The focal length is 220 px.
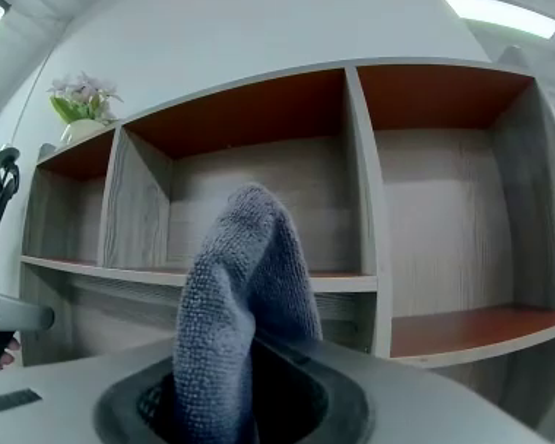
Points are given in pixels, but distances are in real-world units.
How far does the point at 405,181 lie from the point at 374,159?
152 mm

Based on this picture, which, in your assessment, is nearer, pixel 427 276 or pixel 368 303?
pixel 368 303

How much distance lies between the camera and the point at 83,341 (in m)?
0.36

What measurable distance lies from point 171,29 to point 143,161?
48.0 centimetres

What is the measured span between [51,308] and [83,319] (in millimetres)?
83

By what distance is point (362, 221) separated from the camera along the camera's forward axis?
0.22m

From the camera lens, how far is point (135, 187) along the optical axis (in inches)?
11.22

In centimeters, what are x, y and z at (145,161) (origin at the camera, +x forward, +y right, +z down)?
(30.7, -20.8, -9.9)

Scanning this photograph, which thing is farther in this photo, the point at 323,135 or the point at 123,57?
the point at 123,57

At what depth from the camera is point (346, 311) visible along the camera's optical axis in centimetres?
27.7

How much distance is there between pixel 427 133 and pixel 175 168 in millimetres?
424

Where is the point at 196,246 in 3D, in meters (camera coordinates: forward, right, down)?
(0.344, -0.132, 0.040)

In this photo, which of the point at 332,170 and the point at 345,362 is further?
the point at 332,170

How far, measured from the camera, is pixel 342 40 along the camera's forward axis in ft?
1.14

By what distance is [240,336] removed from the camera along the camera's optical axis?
64 millimetres

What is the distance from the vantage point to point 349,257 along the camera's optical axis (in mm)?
301

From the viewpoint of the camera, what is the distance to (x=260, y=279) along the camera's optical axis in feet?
0.28

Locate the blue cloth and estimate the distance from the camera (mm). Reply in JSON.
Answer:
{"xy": [237, 279], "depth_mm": 70}
